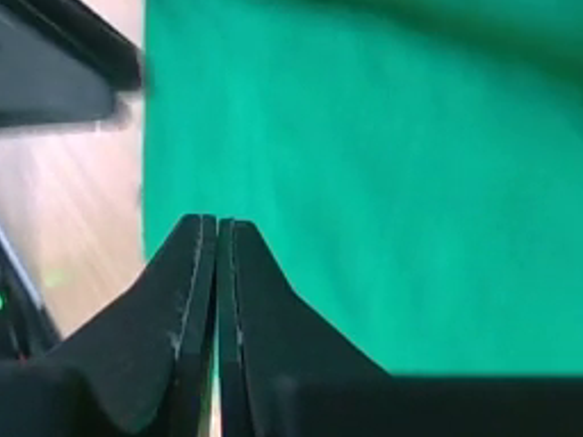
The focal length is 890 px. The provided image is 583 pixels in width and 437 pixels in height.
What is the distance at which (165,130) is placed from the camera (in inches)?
11.90

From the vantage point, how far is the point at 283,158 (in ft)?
0.806

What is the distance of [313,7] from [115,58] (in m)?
0.051

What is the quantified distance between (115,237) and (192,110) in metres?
0.156

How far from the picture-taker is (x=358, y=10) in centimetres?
20.5

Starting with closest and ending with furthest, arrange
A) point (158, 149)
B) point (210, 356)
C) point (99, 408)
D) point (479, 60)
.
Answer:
point (99, 408), point (210, 356), point (479, 60), point (158, 149)

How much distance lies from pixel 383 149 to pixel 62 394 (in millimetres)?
180

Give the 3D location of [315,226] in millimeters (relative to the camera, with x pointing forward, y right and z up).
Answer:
(243, 6, -2)

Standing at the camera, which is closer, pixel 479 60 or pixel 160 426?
pixel 160 426

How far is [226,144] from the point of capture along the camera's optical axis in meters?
0.273

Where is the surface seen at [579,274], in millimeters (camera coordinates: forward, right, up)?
(178, 55, -10)

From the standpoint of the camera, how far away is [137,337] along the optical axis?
0.091 meters

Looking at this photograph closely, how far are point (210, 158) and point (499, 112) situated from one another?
0.122 meters

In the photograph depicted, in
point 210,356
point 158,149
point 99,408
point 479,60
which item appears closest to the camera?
point 99,408

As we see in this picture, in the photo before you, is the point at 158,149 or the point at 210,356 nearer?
the point at 210,356

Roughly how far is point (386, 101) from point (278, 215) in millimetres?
61

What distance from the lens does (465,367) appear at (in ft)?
0.685

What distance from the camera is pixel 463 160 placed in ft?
0.640

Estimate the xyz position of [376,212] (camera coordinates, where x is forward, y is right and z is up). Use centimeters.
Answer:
(22.0, 2.0, 0.2)

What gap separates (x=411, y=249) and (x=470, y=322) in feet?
0.071

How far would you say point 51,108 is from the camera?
0.717 ft

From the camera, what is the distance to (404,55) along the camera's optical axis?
19.9 cm
